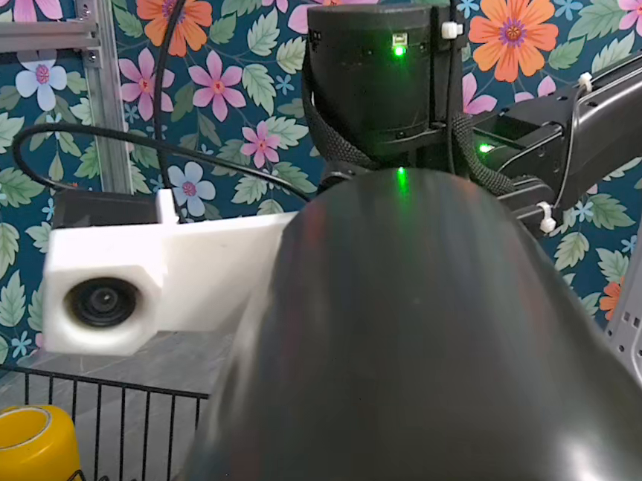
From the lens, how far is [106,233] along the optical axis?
0.535 ft

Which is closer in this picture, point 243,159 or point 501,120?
point 501,120

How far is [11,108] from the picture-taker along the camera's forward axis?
72.3 cm

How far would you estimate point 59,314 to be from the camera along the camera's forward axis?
0.516 ft

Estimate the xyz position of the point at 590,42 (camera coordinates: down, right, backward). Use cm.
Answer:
(-25.7, 37.3, -64.0)

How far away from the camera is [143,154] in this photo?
88.9cm

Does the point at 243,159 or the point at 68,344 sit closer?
the point at 68,344

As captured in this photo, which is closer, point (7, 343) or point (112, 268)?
point (112, 268)

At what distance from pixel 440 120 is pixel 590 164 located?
107 mm

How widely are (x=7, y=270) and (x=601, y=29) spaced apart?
86.4 cm

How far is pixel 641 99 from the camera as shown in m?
0.282

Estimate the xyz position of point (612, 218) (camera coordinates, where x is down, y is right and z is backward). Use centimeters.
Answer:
(-3.0, 44.9, -70.9)

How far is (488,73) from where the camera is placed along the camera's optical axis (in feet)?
2.272

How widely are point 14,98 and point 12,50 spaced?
62 millimetres

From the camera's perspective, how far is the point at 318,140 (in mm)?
243

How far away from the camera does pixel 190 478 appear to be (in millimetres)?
64

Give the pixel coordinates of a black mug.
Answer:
[443, 366]
